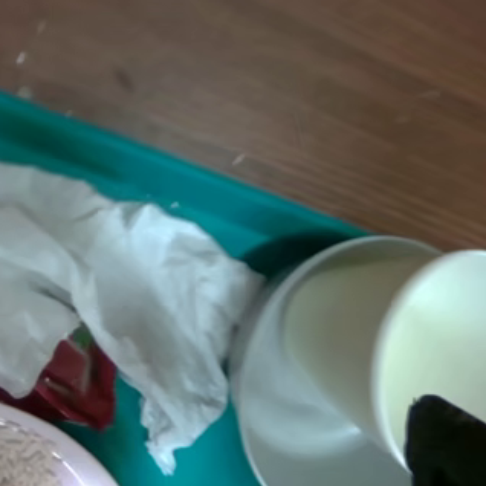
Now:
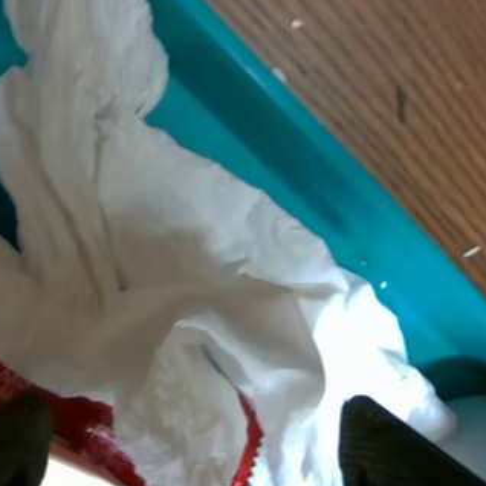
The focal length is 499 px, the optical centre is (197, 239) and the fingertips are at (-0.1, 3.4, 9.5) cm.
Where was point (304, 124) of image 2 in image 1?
[54, 120]
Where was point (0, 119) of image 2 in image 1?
out of view
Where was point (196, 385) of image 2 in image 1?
out of view
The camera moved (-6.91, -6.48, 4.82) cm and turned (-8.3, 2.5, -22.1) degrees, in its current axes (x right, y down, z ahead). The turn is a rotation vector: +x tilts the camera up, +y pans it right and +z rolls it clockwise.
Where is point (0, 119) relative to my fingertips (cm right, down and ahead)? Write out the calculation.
Same point in image 1: out of view, so can't triangulate
Estimated depth ≈ 9.8 cm
Right of the camera = (x − centre x) × depth ÷ focal length = (0 − 197) × 9.8 ÷ 499 = -3.9 cm
Down from the camera = (y − centre y) × depth ÷ focal length = (119 − 239) × 9.8 ÷ 499 = -2.4 cm
From the fingertips = (right, down, depth) − fingertips = (-3.9, -2.4, 9.8) − (-0.1, 3.4, 9.5) = (-3.8, -5.8, 0.3) cm
Would the fingertips close on that exact spot? no
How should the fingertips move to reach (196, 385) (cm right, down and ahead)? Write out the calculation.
Same point in image 1: out of view, so can't triangulate
Estimated depth ≈ 10.5 cm
Right of the camera = (x − centre x) × depth ÷ focal length = (196 − 197) × 10.5 ÷ 499 = 0.0 cm
Down from the camera = (y − centre y) × depth ÷ focal length = (385 − 239) × 10.5 ÷ 499 = 3.1 cm
From the fingertips = (right, down, depth) − fingertips = (0.0, 3.1, 10.5) − (-0.1, 3.4, 9.5) = (0.1, -0.3, 1.0) cm
Would the fingertips close on that exact spot? maybe
